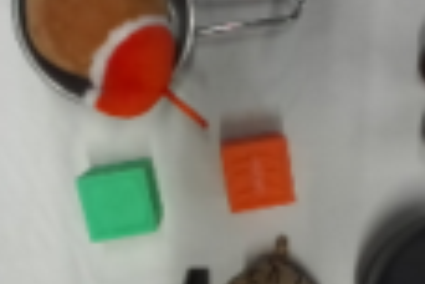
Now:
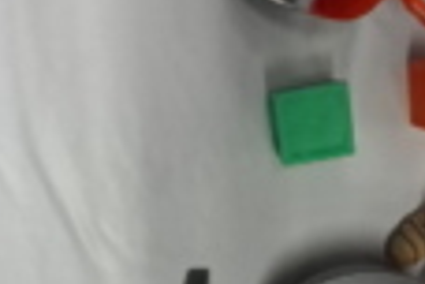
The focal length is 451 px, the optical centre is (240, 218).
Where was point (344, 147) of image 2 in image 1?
[147, 225]
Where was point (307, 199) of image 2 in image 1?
[138, 265]
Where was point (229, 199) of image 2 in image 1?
[64, 265]
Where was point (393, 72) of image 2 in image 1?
[207, 151]
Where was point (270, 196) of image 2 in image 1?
[103, 261]
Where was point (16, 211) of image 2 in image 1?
out of view
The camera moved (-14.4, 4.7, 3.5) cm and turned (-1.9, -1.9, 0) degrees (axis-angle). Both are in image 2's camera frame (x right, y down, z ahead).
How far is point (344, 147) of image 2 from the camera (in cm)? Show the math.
Same point in image 1: (147, 225)
Lens distortion: small
Without the rotation = (147, 225) rotated by (1.9, 1.9, 0) degrees = (162, 210)
Parallax in x = 162 − 344 = -182 px
Pixels from centre = 162 − 240 = -78 px
Depth = (focal length × move right − pixels from centre × move ahead) / parallax = (451 × (-14.4) − (-78) × 3.5) / (-182) = (-6494.4 − (-273)) / (-182) = -6221.4 / (-182) = 34.2 cm
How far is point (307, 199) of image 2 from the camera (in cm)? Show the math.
Same point in image 1: (138, 265)
Lens distortion: small
Without the rotation = (138, 265) rotated by (1.9, 1.9, 0) degrees = (154, 250)
Parallax in x = 154 − 307 = -153 px
Pixels from centre = 154 − 240 = -86 px
Depth = (focal length × move right − pixels from centre × move ahead) / parallax = (451 × (-14.4) − (-86) × 3.5) / (-153) = (-6494.4 − (-301)) / (-153) = -6193.4 / (-153) = 40.5 cm
